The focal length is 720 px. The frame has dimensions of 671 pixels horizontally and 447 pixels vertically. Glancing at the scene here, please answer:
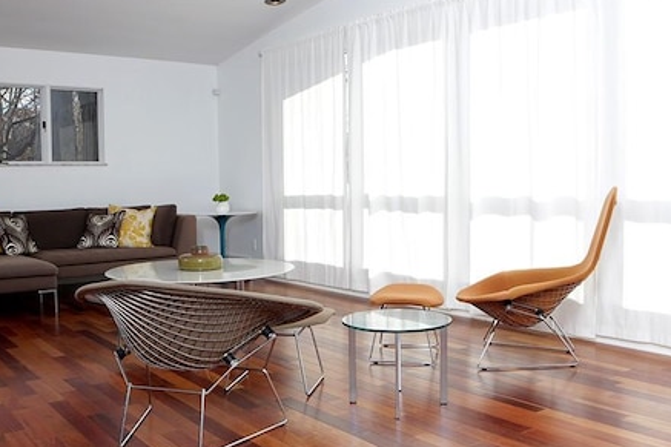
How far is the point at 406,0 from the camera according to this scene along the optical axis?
5.94 meters

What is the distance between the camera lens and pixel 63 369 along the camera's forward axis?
414 centimetres

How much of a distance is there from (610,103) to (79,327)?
13.1 feet

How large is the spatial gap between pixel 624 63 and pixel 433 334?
2067 millimetres

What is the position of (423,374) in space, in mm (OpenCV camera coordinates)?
(478, 822, 3956)

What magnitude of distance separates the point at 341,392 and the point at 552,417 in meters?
1.02

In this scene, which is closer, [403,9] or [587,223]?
[587,223]

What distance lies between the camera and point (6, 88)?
7.52 metres

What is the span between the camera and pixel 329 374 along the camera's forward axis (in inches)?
157

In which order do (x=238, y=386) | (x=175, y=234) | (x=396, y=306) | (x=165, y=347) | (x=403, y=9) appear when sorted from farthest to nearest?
(x=175, y=234) → (x=403, y=9) → (x=396, y=306) → (x=238, y=386) → (x=165, y=347)

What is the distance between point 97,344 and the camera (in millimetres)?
4783

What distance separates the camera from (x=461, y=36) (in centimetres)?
540

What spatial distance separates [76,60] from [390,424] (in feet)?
20.3

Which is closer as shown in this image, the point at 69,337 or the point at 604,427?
the point at 604,427

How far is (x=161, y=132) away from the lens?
27.7ft

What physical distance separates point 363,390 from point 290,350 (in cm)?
97

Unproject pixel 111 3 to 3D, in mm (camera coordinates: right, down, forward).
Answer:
(-2015, -1973, 6465)

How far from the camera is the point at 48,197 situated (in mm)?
7694

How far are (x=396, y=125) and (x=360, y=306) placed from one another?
1549mm

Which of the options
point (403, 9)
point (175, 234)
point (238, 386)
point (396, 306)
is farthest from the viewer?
point (175, 234)

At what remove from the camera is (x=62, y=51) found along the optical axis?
770 centimetres

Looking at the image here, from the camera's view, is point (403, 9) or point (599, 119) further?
point (403, 9)

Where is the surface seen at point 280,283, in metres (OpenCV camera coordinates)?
(-0.58, 0.63, 7.57)
